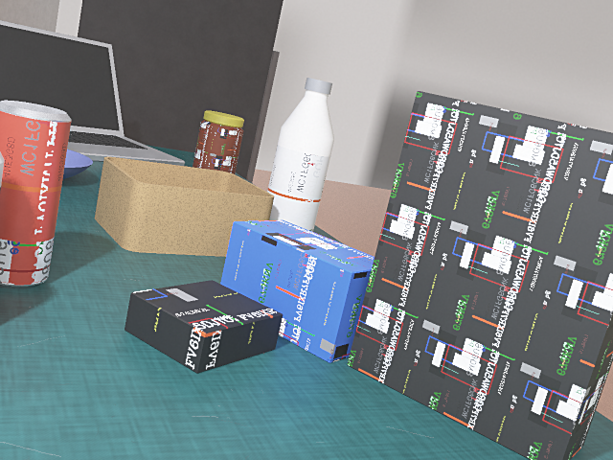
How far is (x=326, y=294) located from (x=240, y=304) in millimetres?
63

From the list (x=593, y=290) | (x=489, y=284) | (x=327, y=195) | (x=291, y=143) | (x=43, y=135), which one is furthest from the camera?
(x=327, y=195)

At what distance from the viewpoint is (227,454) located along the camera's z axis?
1.169 feet

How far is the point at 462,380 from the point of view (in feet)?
1.479

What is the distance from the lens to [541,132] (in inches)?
16.26

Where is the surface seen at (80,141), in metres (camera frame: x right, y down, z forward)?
(-0.383, -0.150, 1.149)

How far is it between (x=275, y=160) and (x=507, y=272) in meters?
0.395

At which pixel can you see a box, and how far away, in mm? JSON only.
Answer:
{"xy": [202, 324], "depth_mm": 444}

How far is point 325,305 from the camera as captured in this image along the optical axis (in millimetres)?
503

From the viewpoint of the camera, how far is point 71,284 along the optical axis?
0.541m

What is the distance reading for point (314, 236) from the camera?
57.3 cm

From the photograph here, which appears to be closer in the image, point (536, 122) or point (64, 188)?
point (536, 122)

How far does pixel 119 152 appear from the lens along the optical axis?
3.703ft

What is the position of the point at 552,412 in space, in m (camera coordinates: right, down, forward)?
(0.151, 0.112, 0.416)

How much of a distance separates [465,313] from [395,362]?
0.219 ft

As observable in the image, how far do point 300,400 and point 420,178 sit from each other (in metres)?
0.169

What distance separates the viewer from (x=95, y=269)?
58.7 centimetres

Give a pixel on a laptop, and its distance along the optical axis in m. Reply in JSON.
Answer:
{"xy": [71, 89], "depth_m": 1.267}

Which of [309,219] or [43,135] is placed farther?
[309,219]
